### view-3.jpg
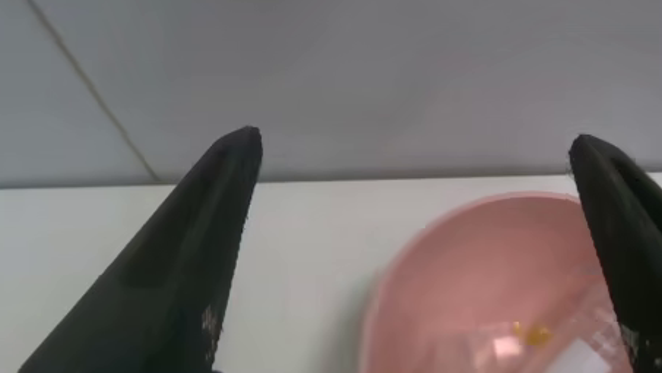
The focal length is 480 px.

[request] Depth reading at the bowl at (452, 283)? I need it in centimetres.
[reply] ~22.3 centimetres.
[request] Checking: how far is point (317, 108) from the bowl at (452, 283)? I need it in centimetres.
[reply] ~11.1 centimetres.
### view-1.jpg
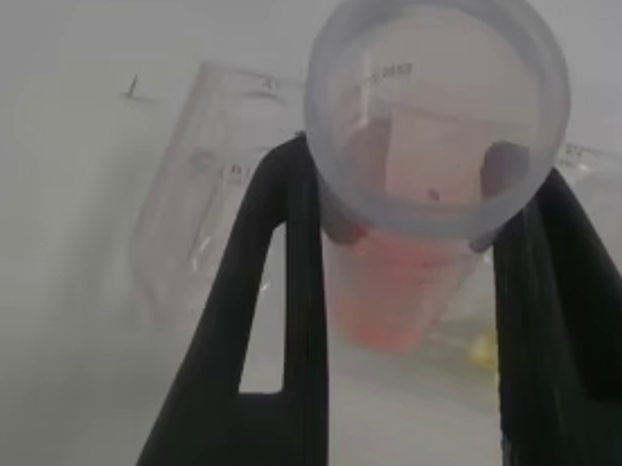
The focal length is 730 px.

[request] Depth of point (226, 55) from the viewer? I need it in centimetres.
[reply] ~35.3 centimetres.
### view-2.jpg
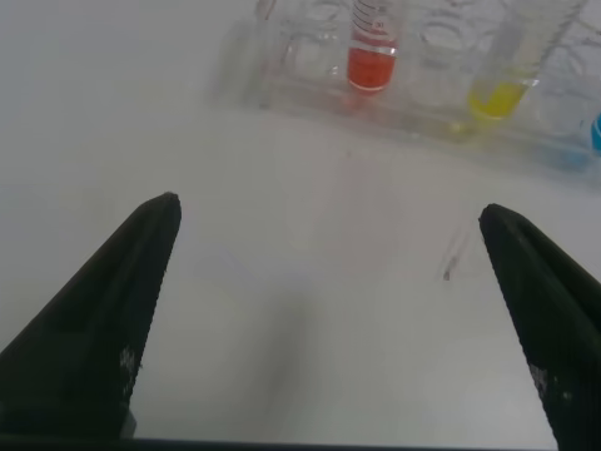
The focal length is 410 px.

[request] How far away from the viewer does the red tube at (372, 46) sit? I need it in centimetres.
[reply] ~22.7 centimetres.
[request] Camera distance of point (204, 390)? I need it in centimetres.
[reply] ~20.7 centimetres.
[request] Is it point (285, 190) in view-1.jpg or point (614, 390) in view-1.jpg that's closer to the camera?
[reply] Point (614, 390) in view-1.jpg.
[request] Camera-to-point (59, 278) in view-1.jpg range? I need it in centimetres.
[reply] ~30.5 centimetres.
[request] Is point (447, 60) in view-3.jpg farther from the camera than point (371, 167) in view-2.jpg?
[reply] Nope.
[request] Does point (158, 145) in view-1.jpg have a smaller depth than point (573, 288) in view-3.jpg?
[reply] Nope.
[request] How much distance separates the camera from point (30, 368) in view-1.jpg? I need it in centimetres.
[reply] ~29.0 centimetres.
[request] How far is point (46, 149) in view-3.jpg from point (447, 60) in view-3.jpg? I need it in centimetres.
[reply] ~23.5 centimetres.
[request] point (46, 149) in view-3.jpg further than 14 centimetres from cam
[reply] Yep.
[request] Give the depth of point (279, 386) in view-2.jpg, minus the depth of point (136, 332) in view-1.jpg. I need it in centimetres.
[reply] -8.8 centimetres.
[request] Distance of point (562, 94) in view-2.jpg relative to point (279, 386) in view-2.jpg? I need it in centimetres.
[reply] ~25.0 centimetres.
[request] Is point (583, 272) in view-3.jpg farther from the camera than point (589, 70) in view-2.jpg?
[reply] Nope.
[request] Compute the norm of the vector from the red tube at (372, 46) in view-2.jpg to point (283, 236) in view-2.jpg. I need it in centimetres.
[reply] ~11.8 centimetres.
